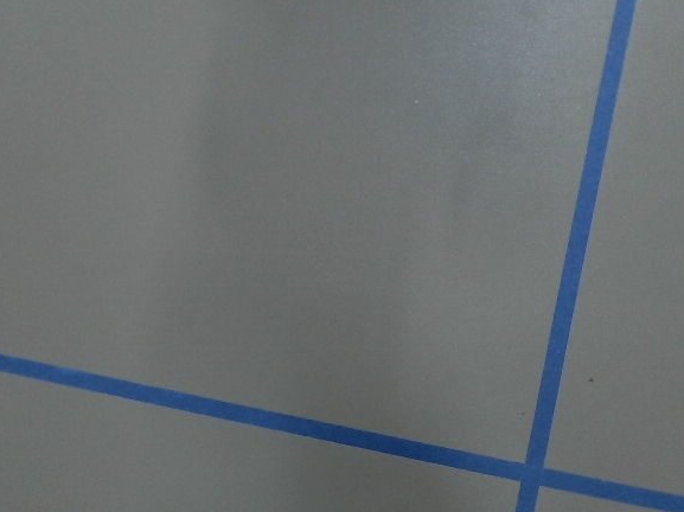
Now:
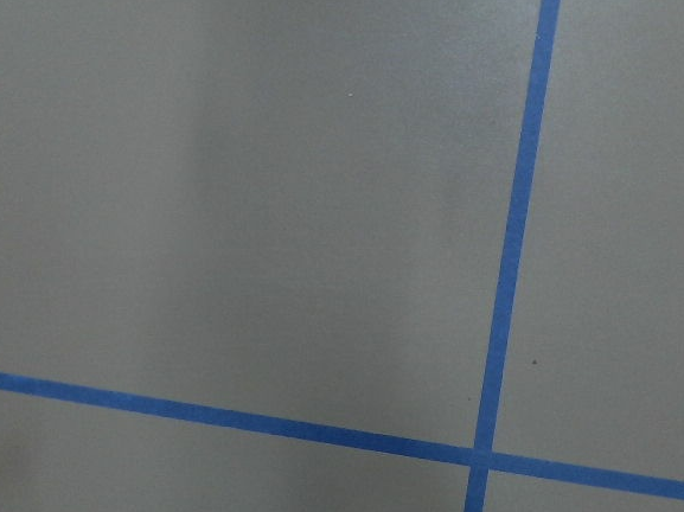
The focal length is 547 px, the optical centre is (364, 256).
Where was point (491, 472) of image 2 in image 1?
[543, 489]
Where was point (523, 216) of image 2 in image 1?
[586, 232]
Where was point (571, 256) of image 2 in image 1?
[633, 275]
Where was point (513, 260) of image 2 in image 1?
[574, 275]
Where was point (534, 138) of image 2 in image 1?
[600, 153]
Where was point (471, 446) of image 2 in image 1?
[522, 460]
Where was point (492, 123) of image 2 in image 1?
[559, 137]
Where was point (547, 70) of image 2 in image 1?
[616, 86]
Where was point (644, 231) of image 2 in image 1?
out of view
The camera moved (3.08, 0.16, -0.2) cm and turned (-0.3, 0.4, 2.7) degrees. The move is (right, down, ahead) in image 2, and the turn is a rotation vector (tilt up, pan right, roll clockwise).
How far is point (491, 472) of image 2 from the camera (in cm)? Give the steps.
Same point in image 1: (543, 489)
Lens distortion: small
With the camera's turn undone = (543, 489) rotated by (0.3, -0.4, -2.7) degrees = (549, 477)
Shift in x = 549 - 491 = 58 px
Pixels from centre = 549 - 364 = 185 px
Depth = (focal length × move right - pixels from centre × move ahead) / shift = (547 × 3.08 - 185 × (-0.2)) / 58 = (1684.76 - (-37)) / 58 = 1721.76 / 58 = 29.7 cm
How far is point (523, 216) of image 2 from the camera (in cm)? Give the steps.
Same point in image 1: (586, 232)
Lens distortion: small
With the camera's turn undone = (586, 232) rotated by (0.3, -0.4, -2.7) degrees = (580, 219)
Shift in x = 580 - 523 = 57 px
Pixels from centre = 580 - 364 = 216 px
Depth = (focal length × move right - pixels from centre × move ahead) / shift = (547 × 3.08 - 216 × (-0.2)) / 57 = (1684.76 - (-43.2)) / 57 = 1727.96 / 57 = 30.3 cm
